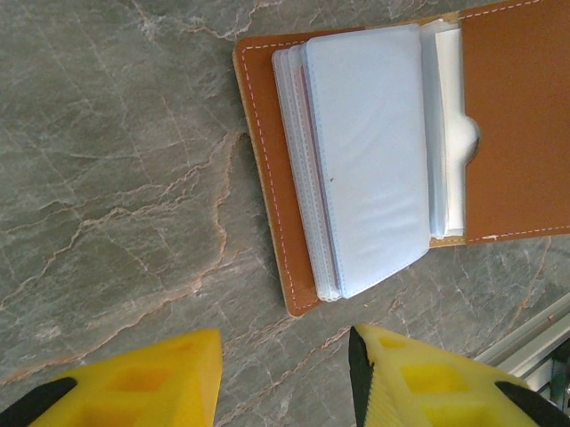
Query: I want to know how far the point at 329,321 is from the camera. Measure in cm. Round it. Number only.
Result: 16
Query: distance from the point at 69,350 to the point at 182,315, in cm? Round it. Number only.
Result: 4
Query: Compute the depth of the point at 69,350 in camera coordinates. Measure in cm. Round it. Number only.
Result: 11
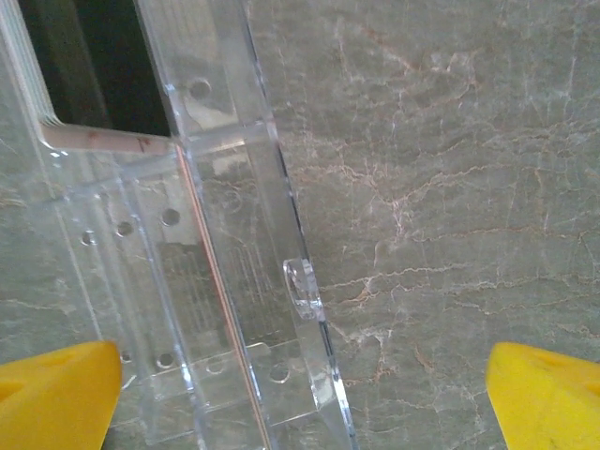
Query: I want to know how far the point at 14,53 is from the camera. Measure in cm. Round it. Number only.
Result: 8
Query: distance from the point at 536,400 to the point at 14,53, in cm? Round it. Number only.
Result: 14
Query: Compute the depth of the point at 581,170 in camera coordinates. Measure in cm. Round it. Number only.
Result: 22
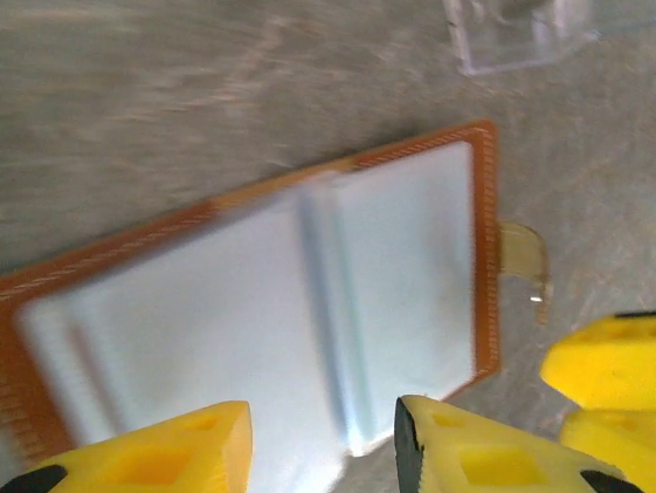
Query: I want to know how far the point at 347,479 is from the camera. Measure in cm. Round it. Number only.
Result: 17
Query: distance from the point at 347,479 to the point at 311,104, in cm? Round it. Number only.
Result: 14
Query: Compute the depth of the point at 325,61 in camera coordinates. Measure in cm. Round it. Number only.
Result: 13
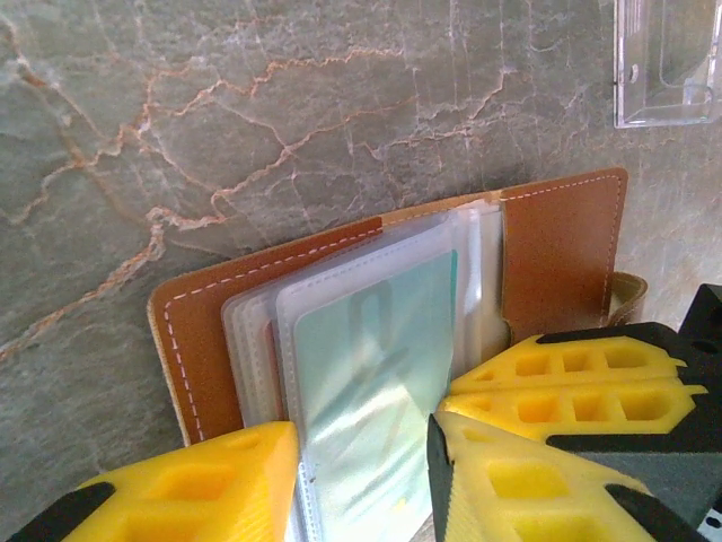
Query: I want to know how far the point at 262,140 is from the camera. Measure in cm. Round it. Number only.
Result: 9
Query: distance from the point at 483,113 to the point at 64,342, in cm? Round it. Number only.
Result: 12
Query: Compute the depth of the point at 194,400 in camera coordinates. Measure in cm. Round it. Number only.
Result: 8
